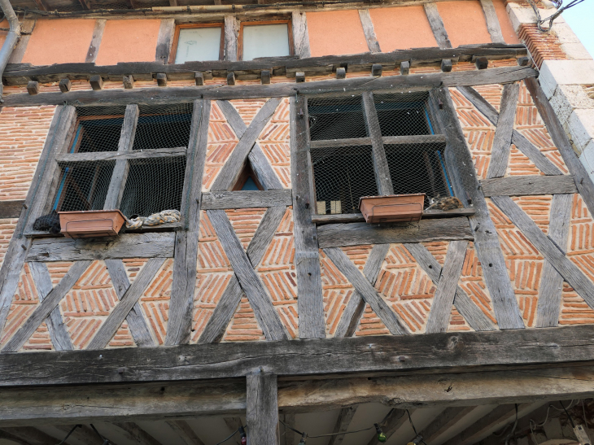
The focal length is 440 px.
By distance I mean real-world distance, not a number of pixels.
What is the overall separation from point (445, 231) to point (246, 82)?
9.23 ft

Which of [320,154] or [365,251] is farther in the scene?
[320,154]

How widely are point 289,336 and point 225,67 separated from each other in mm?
3263

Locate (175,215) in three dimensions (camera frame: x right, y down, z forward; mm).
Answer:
(-1143, -69, 4152)

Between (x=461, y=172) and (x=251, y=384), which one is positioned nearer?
(x=251, y=384)

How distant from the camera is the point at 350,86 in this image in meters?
5.00

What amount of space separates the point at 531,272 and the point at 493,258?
0.32 meters

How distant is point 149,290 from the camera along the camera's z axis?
376 cm

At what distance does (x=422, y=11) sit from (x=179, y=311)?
4.77 m

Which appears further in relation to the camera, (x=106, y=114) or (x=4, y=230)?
(x=106, y=114)

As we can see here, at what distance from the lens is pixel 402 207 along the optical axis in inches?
152

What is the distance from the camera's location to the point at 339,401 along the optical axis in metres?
3.38

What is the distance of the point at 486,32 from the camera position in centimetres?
545

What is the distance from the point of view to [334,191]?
5113 millimetres

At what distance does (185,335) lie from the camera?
11.6 feet

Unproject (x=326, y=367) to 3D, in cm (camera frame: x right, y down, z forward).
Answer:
(23, 110, 335)

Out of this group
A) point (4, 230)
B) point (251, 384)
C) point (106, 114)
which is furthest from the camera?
point (106, 114)

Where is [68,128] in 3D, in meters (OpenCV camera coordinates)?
(-2.50, -1.03, 4.84)

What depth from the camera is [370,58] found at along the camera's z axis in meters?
5.15

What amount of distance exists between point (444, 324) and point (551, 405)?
1.70 meters

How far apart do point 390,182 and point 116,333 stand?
278 centimetres

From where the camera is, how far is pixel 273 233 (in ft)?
13.1

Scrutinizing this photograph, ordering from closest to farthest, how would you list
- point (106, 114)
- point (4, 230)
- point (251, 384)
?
point (251, 384), point (4, 230), point (106, 114)
